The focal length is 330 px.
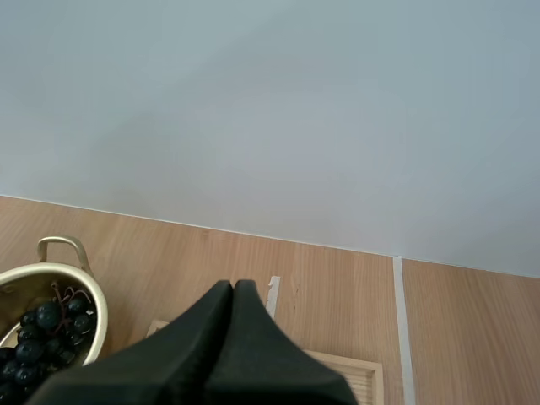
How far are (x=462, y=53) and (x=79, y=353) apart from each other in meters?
0.440

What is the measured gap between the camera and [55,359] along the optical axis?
32.4cm

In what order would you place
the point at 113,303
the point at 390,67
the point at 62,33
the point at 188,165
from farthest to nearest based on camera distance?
the point at 113,303, the point at 188,165, the point at 62,33, the point at 390,67

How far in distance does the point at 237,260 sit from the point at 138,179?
16.8 centimetres

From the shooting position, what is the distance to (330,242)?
461 mm

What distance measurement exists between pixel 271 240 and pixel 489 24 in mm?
341

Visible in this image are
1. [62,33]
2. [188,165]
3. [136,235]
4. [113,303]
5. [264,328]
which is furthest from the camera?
[136,235]

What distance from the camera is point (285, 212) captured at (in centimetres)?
42.2

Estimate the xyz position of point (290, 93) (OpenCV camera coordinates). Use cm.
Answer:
(1.6, -9.8, 28.5)

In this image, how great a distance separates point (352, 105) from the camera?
11.20 inches

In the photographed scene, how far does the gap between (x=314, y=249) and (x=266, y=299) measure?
0.330ft

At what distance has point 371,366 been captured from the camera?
1.143 ft

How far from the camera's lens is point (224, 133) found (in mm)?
334

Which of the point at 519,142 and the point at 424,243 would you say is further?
the point at 424,243

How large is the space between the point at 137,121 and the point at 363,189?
0.833ft

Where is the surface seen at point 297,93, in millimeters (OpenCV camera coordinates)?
(22, -98, 284)

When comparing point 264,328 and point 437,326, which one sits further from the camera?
point 437,326

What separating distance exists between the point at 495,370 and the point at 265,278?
0.288 m

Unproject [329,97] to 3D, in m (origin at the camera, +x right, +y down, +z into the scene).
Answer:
(0.050, -0.094, 0.283)

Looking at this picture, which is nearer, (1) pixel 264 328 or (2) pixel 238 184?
(1) pixel 264 328

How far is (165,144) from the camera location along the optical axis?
1.181 feet

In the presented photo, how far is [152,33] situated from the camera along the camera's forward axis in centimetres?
26.2

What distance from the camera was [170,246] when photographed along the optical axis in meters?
0.462
